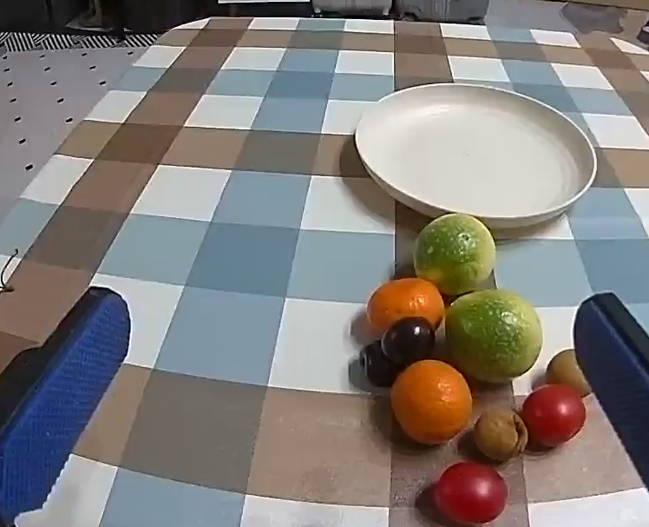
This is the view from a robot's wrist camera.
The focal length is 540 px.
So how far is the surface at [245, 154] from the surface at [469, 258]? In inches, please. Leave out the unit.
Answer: 10.1
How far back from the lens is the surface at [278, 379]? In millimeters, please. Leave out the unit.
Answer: 324
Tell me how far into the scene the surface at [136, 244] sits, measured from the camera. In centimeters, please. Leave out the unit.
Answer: 41.0
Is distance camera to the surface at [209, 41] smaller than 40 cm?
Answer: no
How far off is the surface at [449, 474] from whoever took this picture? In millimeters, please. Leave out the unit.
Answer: 251
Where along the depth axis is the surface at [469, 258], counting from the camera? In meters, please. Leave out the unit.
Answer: 0.337
